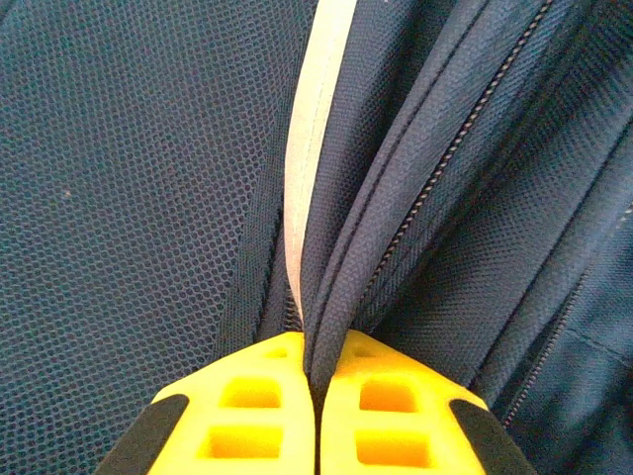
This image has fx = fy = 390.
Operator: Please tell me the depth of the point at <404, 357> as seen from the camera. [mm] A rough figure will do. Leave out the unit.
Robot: 77
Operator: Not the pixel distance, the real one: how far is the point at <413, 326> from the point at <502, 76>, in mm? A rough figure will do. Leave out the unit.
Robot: 55
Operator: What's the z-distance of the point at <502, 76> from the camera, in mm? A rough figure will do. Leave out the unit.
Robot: 71
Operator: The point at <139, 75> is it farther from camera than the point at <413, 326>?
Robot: Yes
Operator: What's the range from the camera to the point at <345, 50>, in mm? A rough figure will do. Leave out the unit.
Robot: 79
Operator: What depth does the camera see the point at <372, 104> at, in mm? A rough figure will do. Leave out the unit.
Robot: 77
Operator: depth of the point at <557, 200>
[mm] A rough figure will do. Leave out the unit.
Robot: 81
